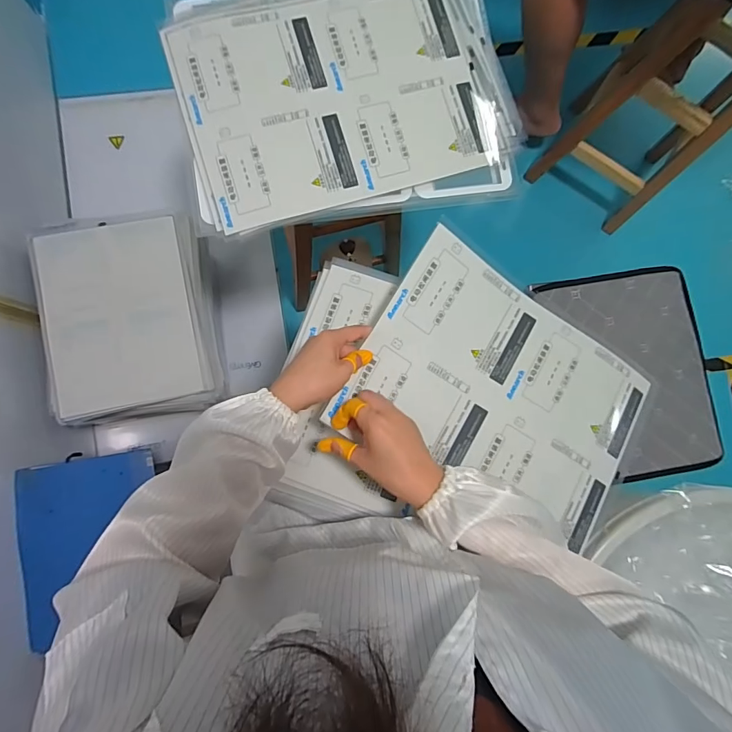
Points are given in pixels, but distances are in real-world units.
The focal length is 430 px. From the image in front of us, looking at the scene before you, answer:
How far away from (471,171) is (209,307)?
25.31 inches

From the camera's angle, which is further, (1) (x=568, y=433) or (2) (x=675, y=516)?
(2) (x=675, y=516)

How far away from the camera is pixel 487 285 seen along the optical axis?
1.793 ft

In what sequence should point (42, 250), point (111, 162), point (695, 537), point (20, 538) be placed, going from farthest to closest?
point (111, 162) → point (42, 250) → point (20, 538) → point (695, 537)

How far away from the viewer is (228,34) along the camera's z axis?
55.5cm

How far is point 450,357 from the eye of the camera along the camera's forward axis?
53.5 centimetres

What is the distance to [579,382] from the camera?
56.0 centimetres

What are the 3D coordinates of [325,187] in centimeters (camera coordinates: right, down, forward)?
(-5.2, -22.9, 55.2)

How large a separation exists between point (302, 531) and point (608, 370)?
44.0cm

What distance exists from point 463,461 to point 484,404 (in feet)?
0.25

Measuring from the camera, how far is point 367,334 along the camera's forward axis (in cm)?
49.8

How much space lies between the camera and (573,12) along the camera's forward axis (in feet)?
2.69

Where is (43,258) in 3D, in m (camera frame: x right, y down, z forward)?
(-0.677, -0.225, 0.904)

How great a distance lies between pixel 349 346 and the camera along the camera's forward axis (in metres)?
0.50

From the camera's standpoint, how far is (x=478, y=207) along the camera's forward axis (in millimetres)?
1298

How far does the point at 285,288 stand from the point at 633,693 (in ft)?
3.61

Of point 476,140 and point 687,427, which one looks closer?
point 476,140

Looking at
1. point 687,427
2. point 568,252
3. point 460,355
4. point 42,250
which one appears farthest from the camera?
point 568,252

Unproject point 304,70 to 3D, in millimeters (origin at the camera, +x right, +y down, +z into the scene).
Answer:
(-81, -386, 563)

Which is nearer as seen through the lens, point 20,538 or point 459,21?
point 459,21

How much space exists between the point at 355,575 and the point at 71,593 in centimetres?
23.2

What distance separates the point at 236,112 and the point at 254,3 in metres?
0.15

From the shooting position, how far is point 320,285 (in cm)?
57.1
